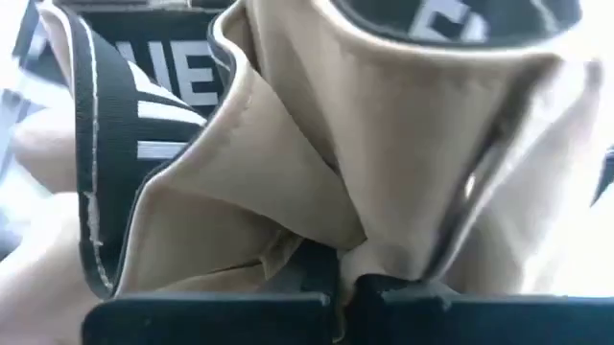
How far does the camera sit from the spot at 224,253? Roughly is fine. Tell me briefly. Somewhere near 3 in.
please estimate depth for the spot at 315,229
Roughly is fine. Tell me briefly. Maybe 3 in.
What's the depth of the spot at 331,260 in this frame? Roughly is fine. Tell me briefly. Close to 3 in.
Depth of the spot at 343,247 from the viewer? Roughly is fine. Tell me briefly. About 3 in.
The spot at 161,262 is how far from the camera? Roughly is fine. Tell me briefly. Its depth is about 3 in.
Where along the depth axis is the spot at 197,178, counting from the camera? Roughly is fine. Tell me briefly. The spot at 197,178 sits about 3 in away.
Give the depth of the spot at 188,164 relative to the camera. Roughly is fine. Tell me briefly. Somewhere near 3 in.
